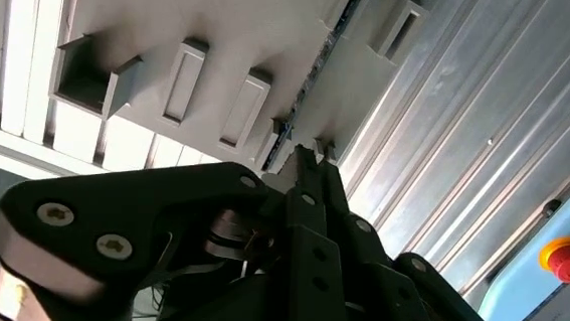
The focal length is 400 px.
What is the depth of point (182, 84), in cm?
26.9
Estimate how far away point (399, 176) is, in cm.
32.0
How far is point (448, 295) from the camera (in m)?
0.115
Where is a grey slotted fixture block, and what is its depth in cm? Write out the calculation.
Location: (192, 53)
Endpoints: (169, 121), (195, 41)
Size in pixels = sqrt((195 - 169)^2 + (121 - 41)^2) = 84 px
Real size: about 5.8 cm
Depth = focal length * real size / size in pixels = 400 * 5.8 / 84 = 27.6 cm
